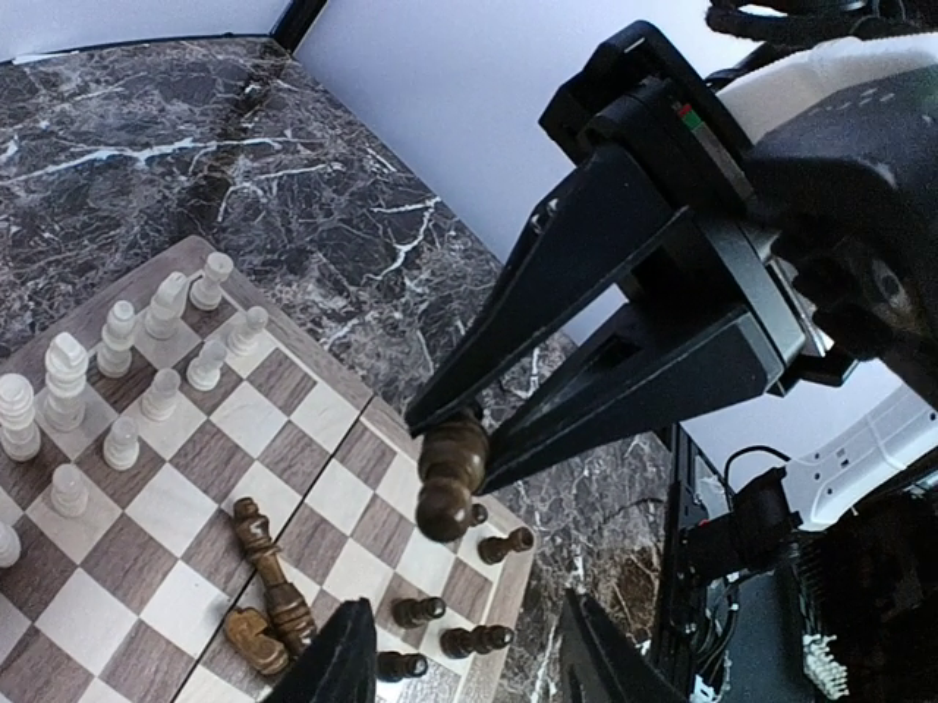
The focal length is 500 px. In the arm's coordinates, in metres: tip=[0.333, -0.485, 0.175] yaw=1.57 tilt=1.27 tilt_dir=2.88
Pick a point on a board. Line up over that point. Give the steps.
Board: pixel (119, 593)
Spot straight below the gripper: (272, 659)
Offset right in the picture: about -0.062 m
Offset up in the picture: about 0.010 m
Picture right, in the arm's axes = (cos(yaw), sin(yaw)) = (cos(1.57), sin(1.57)) = (0.001, 1.000)
Picture up, in the arm's axes = (-sin(yaw), cos(yaw)) = (-1.000, 0.001)
Move = offset right * picture right + offset up * picture up = -0.062 * (0.001, 1.000) + 0.010 * (-1.000, 0.001) = (-0.010, -0.062) m
Target = tip + move = (0.333, -0.485) + (-0.010, -0.062) = (0.323, -0.547) m
Length of the move = sqrt((-0.010)^2 + (-0.062)^2) = 0.063 m
Lined up before the move (within 0.02 m)? 0.063 >= 0.02, so no
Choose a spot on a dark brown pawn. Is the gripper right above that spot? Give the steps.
Dark brown pawn: pixel (493, 549)
Spot straight below the gripper: (272, 659)
Offset right in the picture: about 0.120 m
Offset up in the picture: about 0.081 m
Picture right, in the arm's axes = (cos(yaw), sin(yaw)) = (cos(1.57), sin(1.57)) = (0.001, 1.000)
Picture up, in the arm's axes = (-sin(yaw), cos(yaw)) = (-1.000, 0.001)
Move = offset right * picture right + offset up * picture up = 0.120 * (0.001, 1.000) + 0.081 * (-1.000, 0.001) = (-0.081, 0.120) m
Target = tip + move = (0.333, -0.485) + (-0.081, 0.120) = (0.252, -0.365) m
Length of the move = sqrt((-0.081)^2 + 0.120^2) = 0.145 m
Lined up (within 0.02 m)? 0.145 >= 0.02, so no
